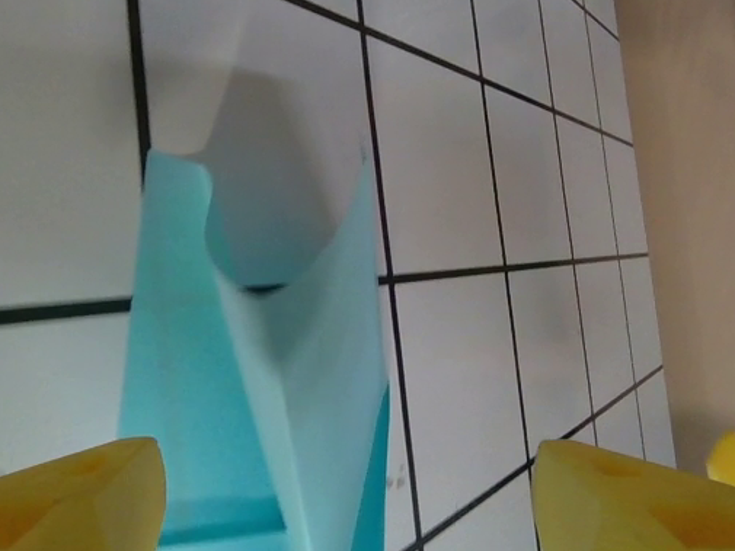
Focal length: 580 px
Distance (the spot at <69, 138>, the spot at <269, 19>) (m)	0.085
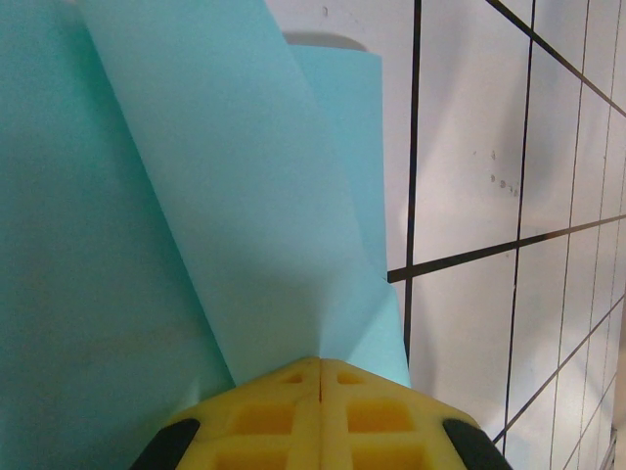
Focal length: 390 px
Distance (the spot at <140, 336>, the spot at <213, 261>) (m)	0.018
